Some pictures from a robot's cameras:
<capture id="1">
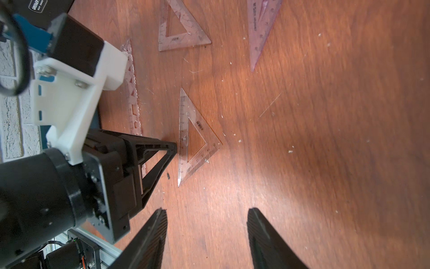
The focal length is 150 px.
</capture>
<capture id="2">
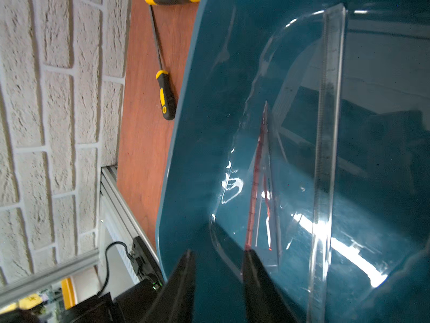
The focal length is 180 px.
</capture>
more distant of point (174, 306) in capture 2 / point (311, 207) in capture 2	Point (311, 207) in capture 2
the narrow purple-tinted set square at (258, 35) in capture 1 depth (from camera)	13.2 centimetres
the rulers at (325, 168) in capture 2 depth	12.0 centimetres
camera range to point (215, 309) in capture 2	15.7 centimetres
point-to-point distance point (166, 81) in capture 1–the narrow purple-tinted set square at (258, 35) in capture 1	12.1 centimetres
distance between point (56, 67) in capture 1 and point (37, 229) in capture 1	10.1 centimetres
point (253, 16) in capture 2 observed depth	11.5 centimetres
